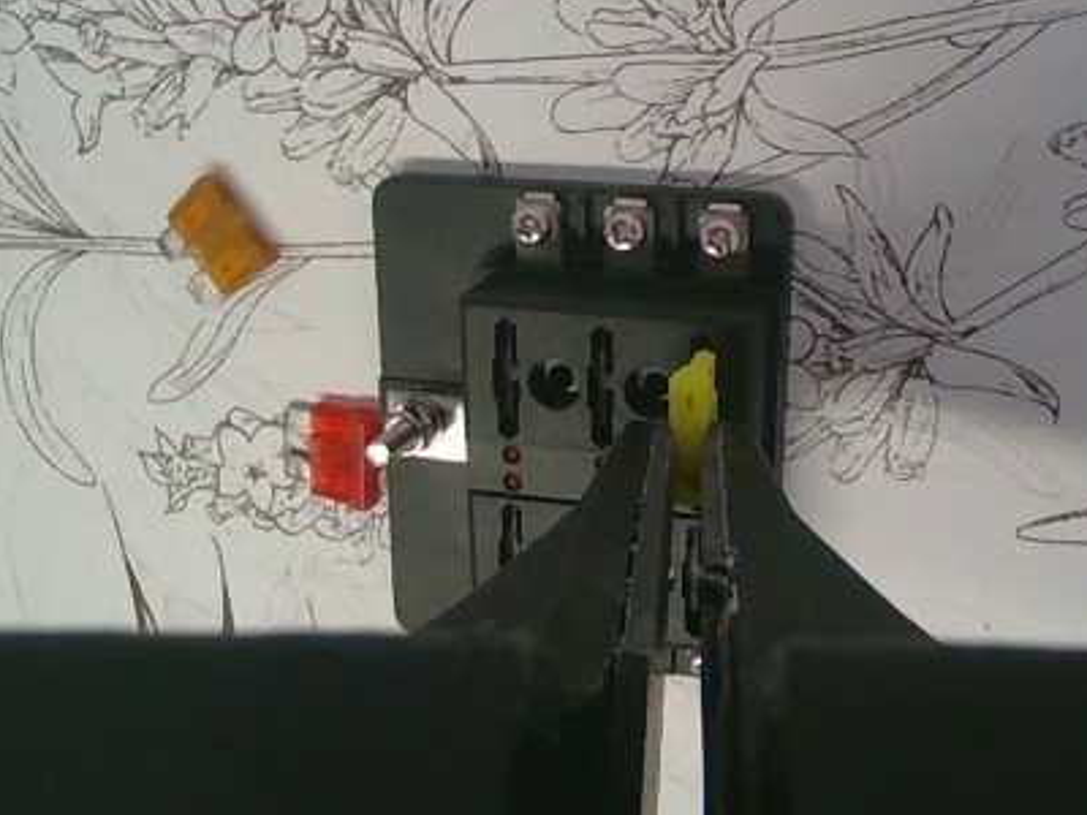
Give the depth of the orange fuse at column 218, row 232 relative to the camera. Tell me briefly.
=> The orange fuse at column 218, row 232 sits about 189 millimeters away.
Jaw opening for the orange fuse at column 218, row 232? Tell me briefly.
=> Just about 20 millimeters.
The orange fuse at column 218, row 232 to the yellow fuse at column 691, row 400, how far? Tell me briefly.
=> It's about 99 millimeters.
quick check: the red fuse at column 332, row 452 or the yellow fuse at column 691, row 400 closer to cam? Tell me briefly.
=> The nearer one is the yellow fuse.
